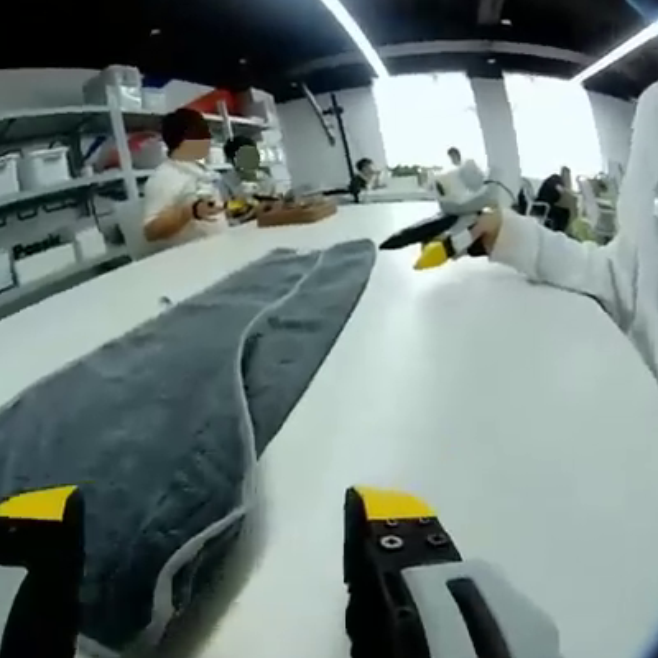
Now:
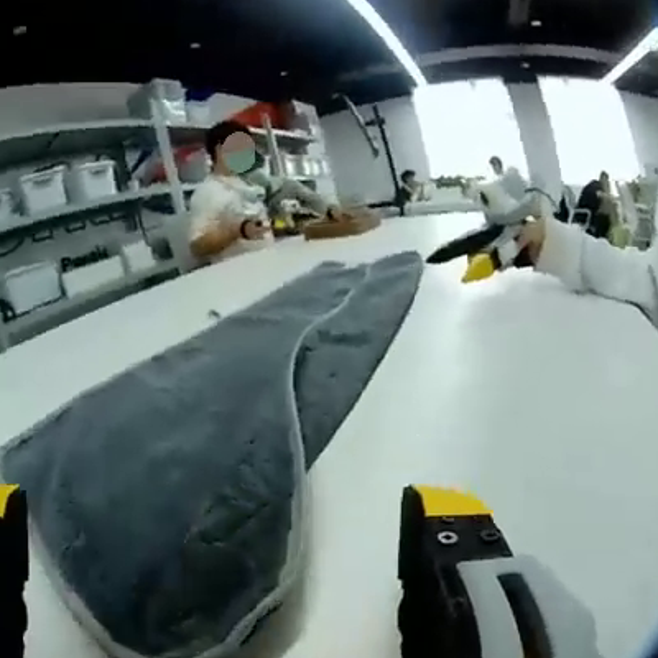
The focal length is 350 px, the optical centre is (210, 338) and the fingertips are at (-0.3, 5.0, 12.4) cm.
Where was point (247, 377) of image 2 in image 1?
[198, 364]
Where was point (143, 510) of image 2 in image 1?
[97, 500]
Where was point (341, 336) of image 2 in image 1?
[291, 322]
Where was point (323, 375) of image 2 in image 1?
[273, 362]
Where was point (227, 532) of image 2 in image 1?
[181, 520]
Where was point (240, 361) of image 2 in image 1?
[191, 347]
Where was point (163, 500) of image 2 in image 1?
[117, 489]
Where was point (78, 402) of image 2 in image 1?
[31, 392]
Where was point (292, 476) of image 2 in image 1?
[243, 463]
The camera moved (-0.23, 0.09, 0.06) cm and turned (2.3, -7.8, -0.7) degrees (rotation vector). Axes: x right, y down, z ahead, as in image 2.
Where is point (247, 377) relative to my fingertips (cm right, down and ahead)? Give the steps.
Same point in image 1: (198, 364)
Lens distortion: small
With the camera's turn undone = (198, 364) rotated by (-2.3, 7.8, 0.7) degrees = (245, 378)
Shift in x = 245 - 247 = -2 px, too small to triangulate
Depth: about 30.8 cm
Right of the camera = (x - centre x) * depth / focal length = (247 - 210) * 30.8 / 350 = 3.3 cm
Down from the camera = (y - centre y) * depth / focal length = (377 - 338) * 30.8 / 350 = 3.4 cm
From the fingertips = (right, down, depth) - fingertips = (3.3, 3.4, 30.8) - (-0.3, 5.0, 12.4) = (3.6, -1.6, 18.4) cm
Between the fingers? no
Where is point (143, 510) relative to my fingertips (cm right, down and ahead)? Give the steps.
Same point in image 1: (97, 500)
Lens distortion: too large to triangulate
Depth: about 17.3 cm
Right of the camera: about -3.7 cm
Down from the camera: about 9.5 cm
From the fingertips = (right, down, depth) - fingertips = (-3.7, 9.5, 17.3) - (-0.3, 5.0, 12.4) = (-3.4, 4.5, 4.9) cm
Between the fingers? no
